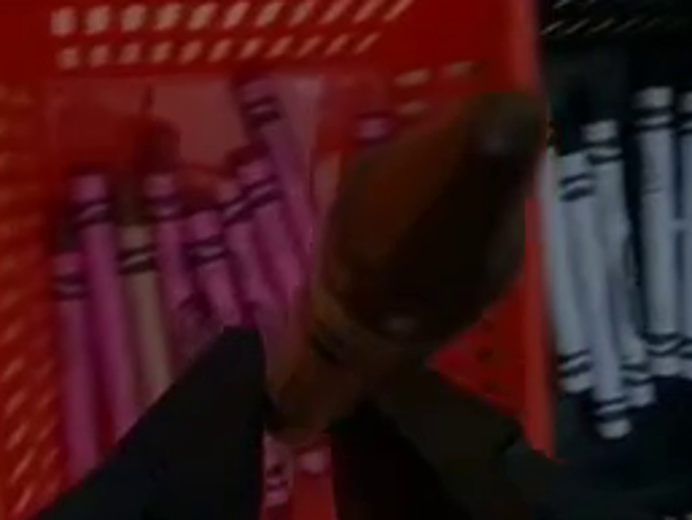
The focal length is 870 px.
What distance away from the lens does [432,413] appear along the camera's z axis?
0.082m

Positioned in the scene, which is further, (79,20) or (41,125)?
(41,125)

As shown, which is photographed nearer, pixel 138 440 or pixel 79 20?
pixel 138 440

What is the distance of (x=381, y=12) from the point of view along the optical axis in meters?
0.184

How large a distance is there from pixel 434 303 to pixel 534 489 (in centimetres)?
1.8

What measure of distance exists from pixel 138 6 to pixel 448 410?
0.115m

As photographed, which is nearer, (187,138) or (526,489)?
(526,489)

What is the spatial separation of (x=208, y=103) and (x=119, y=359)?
0.066 meters

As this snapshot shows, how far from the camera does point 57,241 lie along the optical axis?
0.672 ft

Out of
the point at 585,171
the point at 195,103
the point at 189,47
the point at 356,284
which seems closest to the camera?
the point at 356,284

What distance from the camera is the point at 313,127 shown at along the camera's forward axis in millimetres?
218

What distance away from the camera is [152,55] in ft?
0.634

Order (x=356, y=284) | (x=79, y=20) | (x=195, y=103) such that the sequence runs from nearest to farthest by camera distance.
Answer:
(x=356, y=284)
(x=79, y=20)
(x=195, y=103)

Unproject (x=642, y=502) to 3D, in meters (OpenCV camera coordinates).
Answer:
(0.081, 0.067, 0.257)

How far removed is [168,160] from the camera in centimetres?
21.1

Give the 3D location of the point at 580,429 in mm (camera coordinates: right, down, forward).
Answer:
(62, 46, 249)

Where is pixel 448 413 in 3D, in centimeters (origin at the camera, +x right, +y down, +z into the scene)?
(0.9, 1.4, 8.2)

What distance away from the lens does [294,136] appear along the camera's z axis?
217 millimetres

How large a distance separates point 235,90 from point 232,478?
0.159 meters

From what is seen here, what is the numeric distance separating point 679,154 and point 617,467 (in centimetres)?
8.7

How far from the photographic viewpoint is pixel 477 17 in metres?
0.186

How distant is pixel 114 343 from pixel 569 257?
0.395 ft

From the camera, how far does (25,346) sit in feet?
0.606
